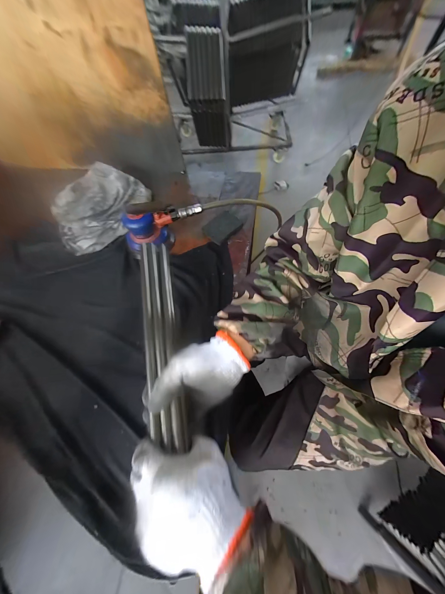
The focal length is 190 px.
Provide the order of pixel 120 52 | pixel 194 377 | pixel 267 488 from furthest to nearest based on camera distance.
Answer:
pixel 267 488
pixel 120 52
pixel 194 377

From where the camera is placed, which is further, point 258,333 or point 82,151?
point 82,151

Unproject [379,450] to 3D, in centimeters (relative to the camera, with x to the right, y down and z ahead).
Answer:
(29.7, 29.0, 36.7)

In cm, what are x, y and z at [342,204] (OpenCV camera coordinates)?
(14.0, -10.9, 22.7)

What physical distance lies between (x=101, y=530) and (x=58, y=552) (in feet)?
0.244

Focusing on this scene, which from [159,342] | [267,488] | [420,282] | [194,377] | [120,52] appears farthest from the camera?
[267,488]

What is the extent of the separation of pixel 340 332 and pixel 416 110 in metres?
0.253

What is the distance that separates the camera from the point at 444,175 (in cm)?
15.3

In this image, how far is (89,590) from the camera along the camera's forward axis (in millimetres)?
251

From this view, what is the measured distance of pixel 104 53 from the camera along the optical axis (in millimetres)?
396

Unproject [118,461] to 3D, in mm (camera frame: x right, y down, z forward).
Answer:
(-164, 259, 306)

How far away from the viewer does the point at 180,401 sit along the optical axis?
277mm

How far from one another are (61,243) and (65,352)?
283mm

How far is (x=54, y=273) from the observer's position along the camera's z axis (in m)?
0.477

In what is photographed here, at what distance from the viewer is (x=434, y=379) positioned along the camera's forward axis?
0.169m

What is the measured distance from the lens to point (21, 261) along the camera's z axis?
488 millimetres

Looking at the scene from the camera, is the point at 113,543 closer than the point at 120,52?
Yes

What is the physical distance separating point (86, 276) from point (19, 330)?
0.172 meters

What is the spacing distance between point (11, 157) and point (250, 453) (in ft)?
3.487

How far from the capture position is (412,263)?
0.201 m

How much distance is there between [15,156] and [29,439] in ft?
2.552

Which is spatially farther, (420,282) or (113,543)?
(113,543)

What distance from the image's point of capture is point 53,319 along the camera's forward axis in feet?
1.411
